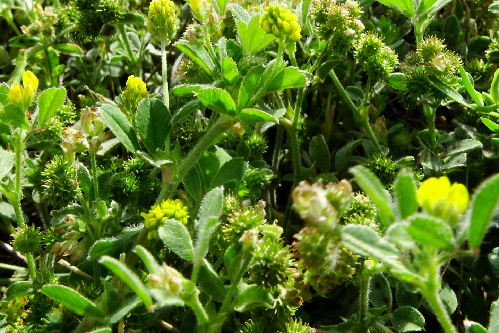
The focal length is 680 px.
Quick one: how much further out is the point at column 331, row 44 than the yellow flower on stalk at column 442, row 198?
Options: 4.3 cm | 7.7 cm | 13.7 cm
4.3 cm
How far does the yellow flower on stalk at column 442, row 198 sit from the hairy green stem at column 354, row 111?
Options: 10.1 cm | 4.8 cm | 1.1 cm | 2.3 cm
4.8 cm
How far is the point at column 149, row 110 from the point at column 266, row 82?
1.9 cm.
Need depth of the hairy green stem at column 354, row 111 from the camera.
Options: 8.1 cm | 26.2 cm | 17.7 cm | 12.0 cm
12.0 cm
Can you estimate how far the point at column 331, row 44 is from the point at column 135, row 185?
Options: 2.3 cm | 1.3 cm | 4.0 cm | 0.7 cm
4.0 cm
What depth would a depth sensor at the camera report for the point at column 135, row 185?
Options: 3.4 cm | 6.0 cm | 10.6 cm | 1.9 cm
10.6 cm
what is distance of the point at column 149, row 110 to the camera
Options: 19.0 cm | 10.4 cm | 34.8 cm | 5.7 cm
10.4 cm
